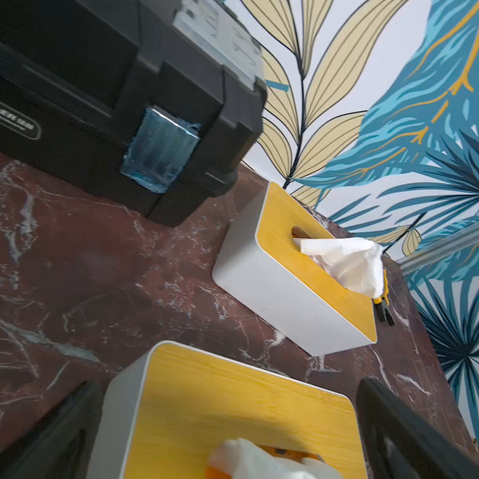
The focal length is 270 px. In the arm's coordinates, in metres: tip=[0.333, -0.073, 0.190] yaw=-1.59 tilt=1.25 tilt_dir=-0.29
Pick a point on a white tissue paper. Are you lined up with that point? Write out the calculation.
White tissue paper: pixel (347, 256)
Going straight down, the gripper lands at: (133, 419)
Gap right in the picture ≈ 0.208 m
Gap up in the picture ≈ 0.164 m
Picture right, in the arm's axes = (cos(yaw), sin(yaw)) = (cos(-1.59), sin(-1.59)) = (-0.019, -1.000)
Picture up, in the arm's axes = (-sin(yaw), cos(yaw)) = (1.000, -0.019)
Move = gap right * picture right + gap up * picture up = 0.208 * (-0.019, -1.000) + 0.164 * (1.000, -0.019) = (0.160, -0.211) m
Target = tip + move = (0.333, -0.073) + (0.160, -0.211) = (0.493, -0.284) m
Length of the move = sqrt(0.160^2 + (-0.211)^2) = 0.265 m
Lined up (within 0.02 m)? 0.265 >= 0.02, so no
